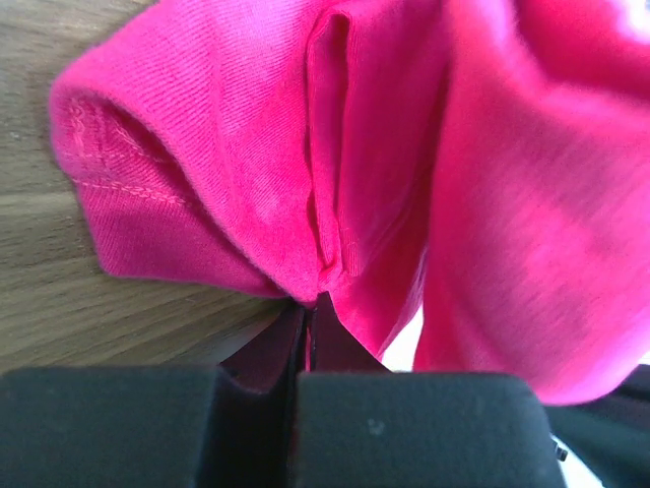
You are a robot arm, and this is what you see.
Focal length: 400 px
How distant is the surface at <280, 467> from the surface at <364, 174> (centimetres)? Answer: 8.4 centimetres
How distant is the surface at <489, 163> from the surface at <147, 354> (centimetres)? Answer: 9.6 centimetres
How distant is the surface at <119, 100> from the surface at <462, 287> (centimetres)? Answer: 8.6 centimetres
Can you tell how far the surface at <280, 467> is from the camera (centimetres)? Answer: 6.5 centimetres
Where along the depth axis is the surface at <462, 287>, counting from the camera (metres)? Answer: 0.103 metres
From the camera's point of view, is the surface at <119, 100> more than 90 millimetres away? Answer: no
